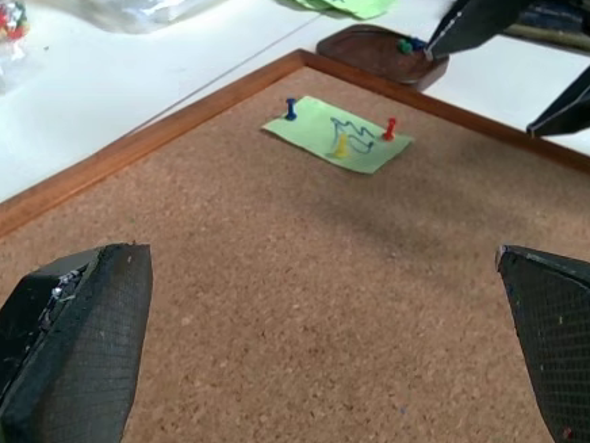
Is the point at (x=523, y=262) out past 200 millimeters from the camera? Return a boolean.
False

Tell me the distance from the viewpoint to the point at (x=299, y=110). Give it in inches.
Approx. 13.5 inches.

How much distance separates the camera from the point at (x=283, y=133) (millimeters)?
Approx. 320 millimeters.

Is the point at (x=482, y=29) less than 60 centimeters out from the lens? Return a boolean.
True

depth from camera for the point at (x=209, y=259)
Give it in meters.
Approx. 0.233 meters.

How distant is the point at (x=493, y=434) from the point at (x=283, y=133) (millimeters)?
Approx. 200 millimeters.

